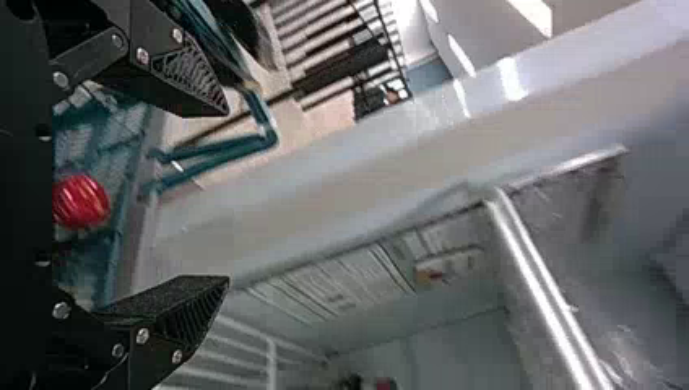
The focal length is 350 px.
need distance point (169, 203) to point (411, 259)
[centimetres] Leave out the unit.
22.0

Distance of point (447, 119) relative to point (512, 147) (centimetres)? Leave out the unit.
5.3

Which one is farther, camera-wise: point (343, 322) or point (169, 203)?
point (343, 322)

